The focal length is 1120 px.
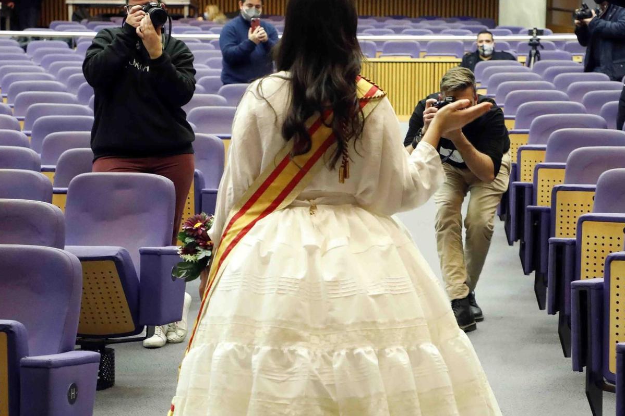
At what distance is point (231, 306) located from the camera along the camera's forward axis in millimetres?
2432

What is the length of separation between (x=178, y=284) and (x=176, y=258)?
21 centimetres

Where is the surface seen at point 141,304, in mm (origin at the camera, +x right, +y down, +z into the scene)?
(-644, 364, 4247)

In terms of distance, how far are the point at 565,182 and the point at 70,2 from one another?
1503 cm

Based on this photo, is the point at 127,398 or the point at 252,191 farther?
the point at 127,398

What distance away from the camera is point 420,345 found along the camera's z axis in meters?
2.43

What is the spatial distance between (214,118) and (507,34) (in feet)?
25.7

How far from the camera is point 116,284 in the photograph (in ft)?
13.6

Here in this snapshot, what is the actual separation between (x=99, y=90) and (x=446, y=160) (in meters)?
1.61

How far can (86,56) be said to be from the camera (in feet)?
15.5

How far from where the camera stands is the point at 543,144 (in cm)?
693

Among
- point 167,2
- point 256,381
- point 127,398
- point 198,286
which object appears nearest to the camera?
point 256,381

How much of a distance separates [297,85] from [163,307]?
6.36 ft

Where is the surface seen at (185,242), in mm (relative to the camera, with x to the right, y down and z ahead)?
(-321, 87, 2865)

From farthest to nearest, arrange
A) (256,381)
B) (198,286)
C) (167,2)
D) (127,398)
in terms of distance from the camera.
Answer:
1. (167,2)
2. (198,286)
3. (127,398)
4. (256,381)

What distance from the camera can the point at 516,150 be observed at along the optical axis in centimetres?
707

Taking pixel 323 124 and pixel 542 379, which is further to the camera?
pixel 542 379

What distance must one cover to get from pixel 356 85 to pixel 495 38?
1071 centimetres

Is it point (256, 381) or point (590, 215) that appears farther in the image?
point (590, 215)

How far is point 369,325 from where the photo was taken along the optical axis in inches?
94.4

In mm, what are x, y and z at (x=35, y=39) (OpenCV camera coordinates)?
(-3672, -2230, 15177)

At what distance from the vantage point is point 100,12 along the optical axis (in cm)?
1983

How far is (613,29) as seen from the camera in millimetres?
8478
